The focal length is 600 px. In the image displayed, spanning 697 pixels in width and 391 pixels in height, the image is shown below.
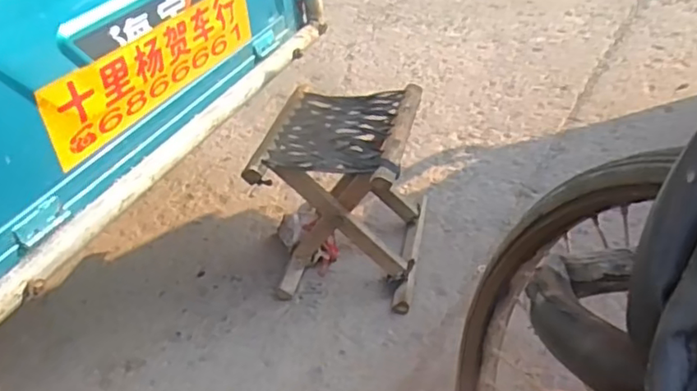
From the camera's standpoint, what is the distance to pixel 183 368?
0.967m

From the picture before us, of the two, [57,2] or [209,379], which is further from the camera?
[209,379]

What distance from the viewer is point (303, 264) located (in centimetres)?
110.3

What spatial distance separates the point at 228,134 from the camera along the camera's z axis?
1.602m

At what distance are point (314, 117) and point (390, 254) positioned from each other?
275 millimetres

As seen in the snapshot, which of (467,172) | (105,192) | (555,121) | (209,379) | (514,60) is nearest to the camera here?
(105,192)

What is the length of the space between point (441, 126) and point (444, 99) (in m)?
0.145

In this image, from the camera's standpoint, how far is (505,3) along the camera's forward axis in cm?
217.4

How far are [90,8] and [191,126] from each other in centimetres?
21.4

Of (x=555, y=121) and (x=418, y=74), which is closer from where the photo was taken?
(x=555, y=121)

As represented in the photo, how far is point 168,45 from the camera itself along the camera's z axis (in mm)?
783

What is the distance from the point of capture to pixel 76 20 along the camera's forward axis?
0.647 meters

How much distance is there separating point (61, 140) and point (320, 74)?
1.252 meters

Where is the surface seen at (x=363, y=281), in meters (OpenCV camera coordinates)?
(0.027, 0.154, 1.071)

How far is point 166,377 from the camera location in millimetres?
959

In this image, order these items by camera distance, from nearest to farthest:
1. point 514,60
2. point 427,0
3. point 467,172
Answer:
point 467,172, point 514,60, point 427,0

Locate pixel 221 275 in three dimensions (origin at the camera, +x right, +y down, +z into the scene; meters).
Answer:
(-0.242, 0.152, 1.136)

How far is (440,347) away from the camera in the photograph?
95.7 centimetres

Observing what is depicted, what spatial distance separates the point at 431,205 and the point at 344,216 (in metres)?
0.282

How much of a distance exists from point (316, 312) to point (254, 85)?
0.397 m

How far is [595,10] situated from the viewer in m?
2.023

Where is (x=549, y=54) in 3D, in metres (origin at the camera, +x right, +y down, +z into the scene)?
(0.596, -0.418, 1.769)

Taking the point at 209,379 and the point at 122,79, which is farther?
the point at 209,379
